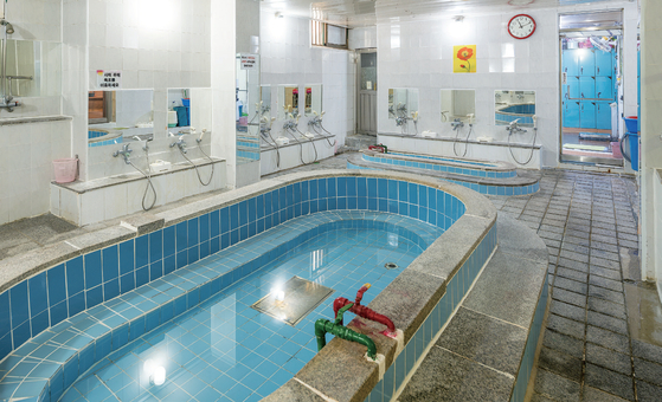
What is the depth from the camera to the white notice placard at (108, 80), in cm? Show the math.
Edge pixels: (96, 79), (121, 78)
True span parallel to the image plane ≈ 29.9 cm
Apparent span = √((121 − 96)² + (79 − 78)²) = 25 px
Focal length ≈ 420 px
Distance = focal length × true span / apparent span = 420 × 29.9 / 25 = 502.3 cm
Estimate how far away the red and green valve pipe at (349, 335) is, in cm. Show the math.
Edge pixels: (317, 346), (376, 346)
True span parallel to the image plane ≈ 22.7 cm
Apparent span = 376 − 317 = 59 px
Distance = focal length × true span / apparent span = 420 × 22.7 / 59 = 161.6 cm
